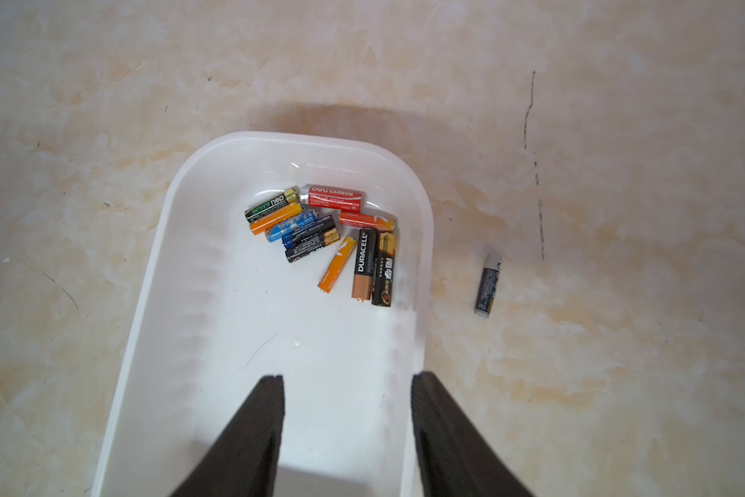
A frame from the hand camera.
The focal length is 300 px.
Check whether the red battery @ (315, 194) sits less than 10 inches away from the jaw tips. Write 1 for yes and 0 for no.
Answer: 1
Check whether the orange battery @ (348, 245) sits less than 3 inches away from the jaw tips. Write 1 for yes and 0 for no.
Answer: 0
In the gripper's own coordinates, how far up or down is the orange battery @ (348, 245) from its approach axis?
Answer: down 1.1 inches
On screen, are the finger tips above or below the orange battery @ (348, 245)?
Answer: below
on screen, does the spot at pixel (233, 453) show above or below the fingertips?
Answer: below
